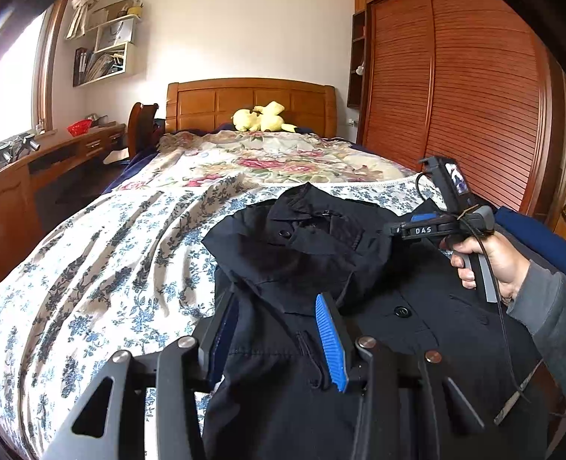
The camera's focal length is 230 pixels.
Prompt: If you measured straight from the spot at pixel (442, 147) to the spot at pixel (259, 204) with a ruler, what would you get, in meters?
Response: roughly 1.026 meters

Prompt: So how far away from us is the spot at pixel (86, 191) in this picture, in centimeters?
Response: Estimated at 89.8 centimeters.

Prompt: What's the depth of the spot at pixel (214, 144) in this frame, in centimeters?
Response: It's roughly 132.4 centimeters from the lens.

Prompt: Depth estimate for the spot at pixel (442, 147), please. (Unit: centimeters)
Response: About 92.3 centimeters.

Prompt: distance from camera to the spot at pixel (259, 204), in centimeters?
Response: I'd say 55.9 centimeters.

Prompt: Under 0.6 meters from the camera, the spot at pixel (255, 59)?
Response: nope

